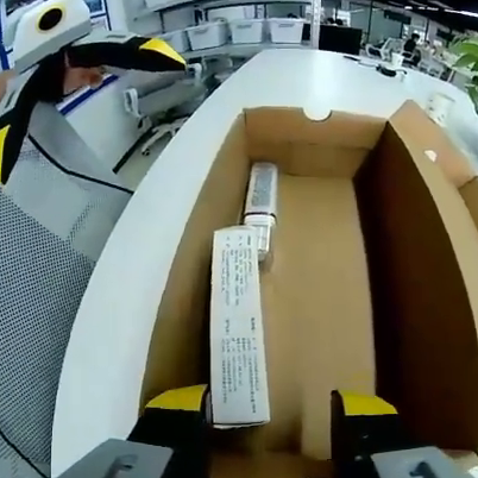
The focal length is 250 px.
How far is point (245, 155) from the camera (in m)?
0.238
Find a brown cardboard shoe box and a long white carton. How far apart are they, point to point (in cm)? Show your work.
Brown cardboard shoe box: at (396, 293), depth ≈ 18.2 cm
Long white carton: at (238, 347), depth ≈ 11.9 cm
Offset across the image ≈ 11.7 cm
Depth offset = 18.2 - 11.9 = 6.3 cm
Straight-line distance = sqrt(offset across the image^2 + depth offset^2) = sqrt(11.7^2 + 6.3^2) = 13.3 cm
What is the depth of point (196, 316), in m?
0.144
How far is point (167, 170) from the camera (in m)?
0.302
